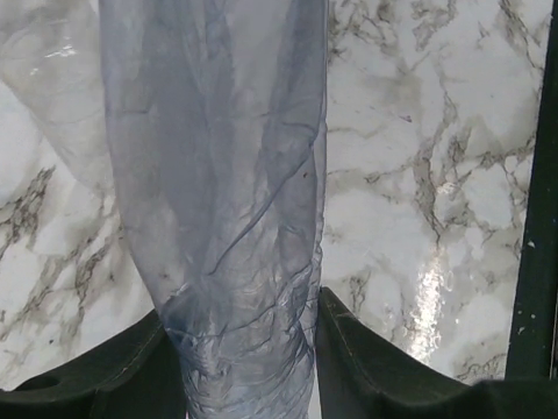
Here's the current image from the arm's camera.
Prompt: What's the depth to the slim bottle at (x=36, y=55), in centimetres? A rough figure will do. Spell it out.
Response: twenty-four centimetres

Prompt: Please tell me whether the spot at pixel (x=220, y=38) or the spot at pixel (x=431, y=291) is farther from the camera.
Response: the spot at pixel (x=431, y=291)

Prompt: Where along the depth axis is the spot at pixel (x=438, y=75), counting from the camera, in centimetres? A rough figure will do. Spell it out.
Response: forty-two centimetres

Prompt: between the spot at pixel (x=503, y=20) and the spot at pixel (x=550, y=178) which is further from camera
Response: the spot at pixel (x=503, y=20)

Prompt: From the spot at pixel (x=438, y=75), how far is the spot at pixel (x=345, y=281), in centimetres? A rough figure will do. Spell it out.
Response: twenty-two centimetres

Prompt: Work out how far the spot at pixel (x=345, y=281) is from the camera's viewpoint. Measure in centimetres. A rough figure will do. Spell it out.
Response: thirty-three centimetres

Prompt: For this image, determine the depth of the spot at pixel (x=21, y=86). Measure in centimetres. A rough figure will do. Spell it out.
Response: twenty-five centimetres

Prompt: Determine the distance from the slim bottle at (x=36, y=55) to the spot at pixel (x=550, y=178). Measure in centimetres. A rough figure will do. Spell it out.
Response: thirty-eight centimetres

